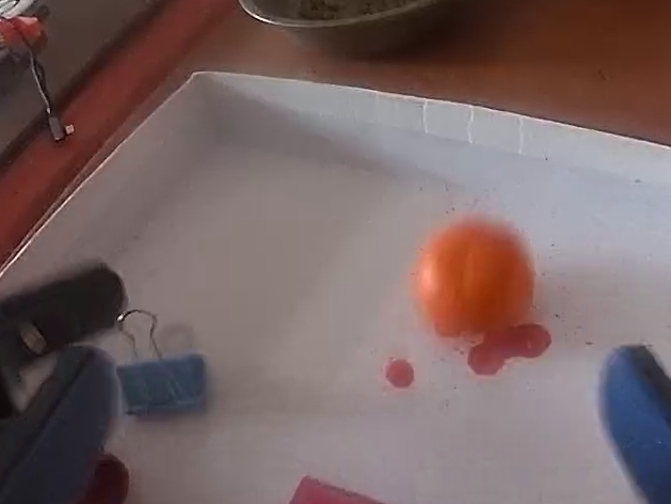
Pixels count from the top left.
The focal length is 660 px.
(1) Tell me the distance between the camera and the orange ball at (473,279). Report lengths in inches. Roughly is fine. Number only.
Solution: 8
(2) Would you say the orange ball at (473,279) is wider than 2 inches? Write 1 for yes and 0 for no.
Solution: 0
